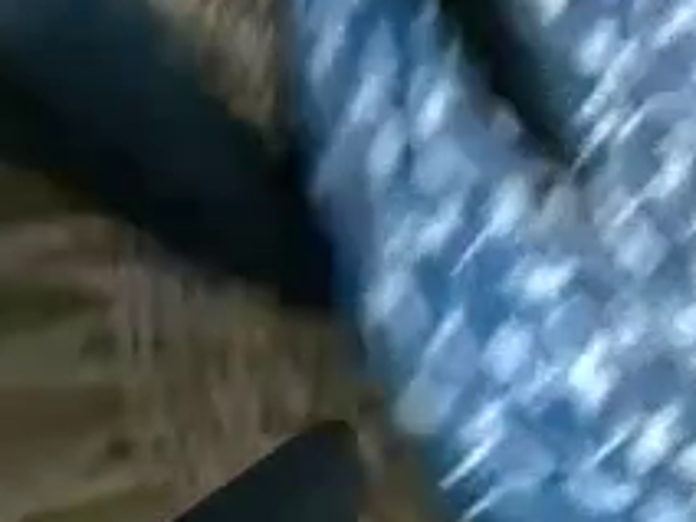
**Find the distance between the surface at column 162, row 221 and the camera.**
about 4.7 inches

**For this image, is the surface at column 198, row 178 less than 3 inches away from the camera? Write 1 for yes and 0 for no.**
0

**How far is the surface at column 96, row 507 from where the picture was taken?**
about 6.9 inches

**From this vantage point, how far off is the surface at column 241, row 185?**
about 4.7 inches

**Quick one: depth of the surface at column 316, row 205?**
about 4.9 inches

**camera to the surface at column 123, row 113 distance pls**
about 4.4 inches

